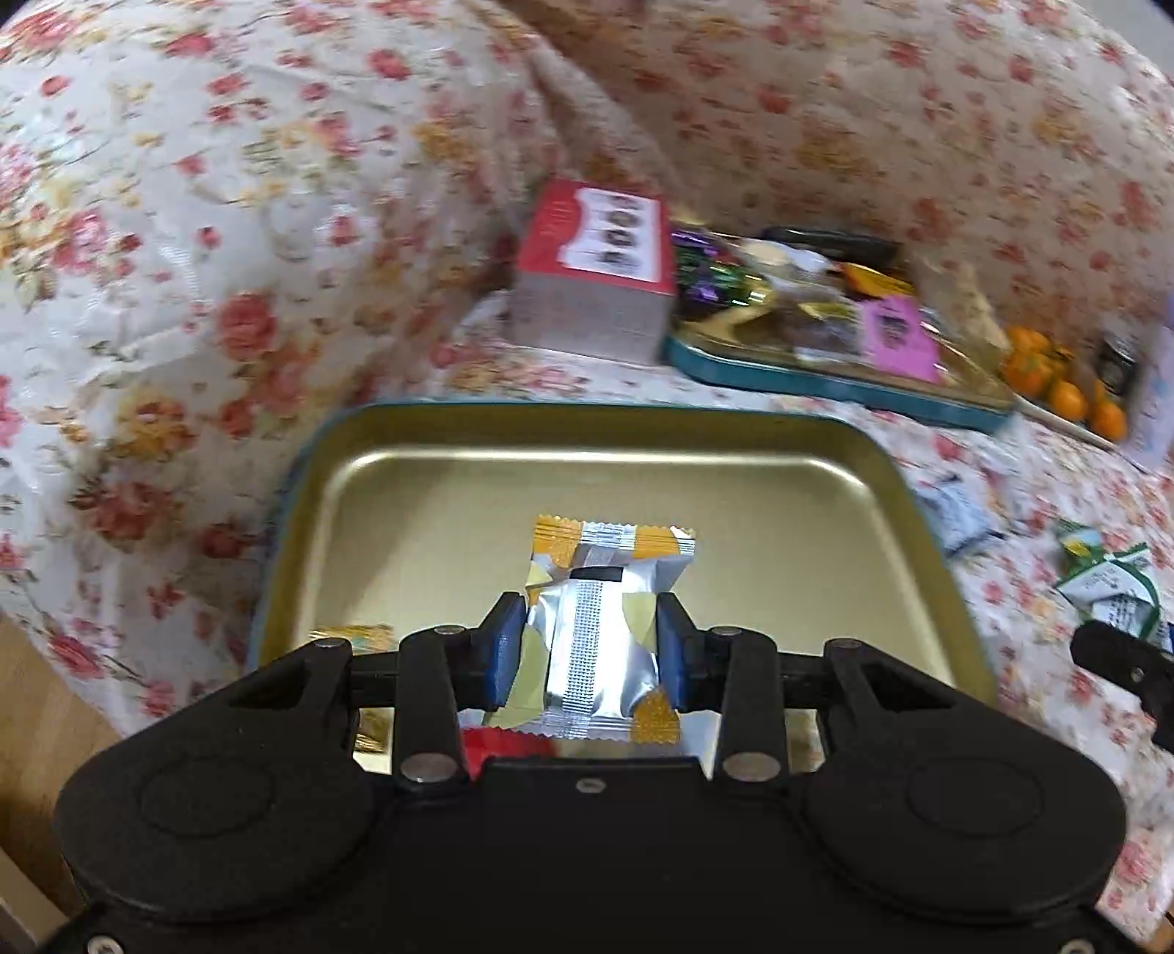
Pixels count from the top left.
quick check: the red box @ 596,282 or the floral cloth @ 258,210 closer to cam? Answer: the floral cloth
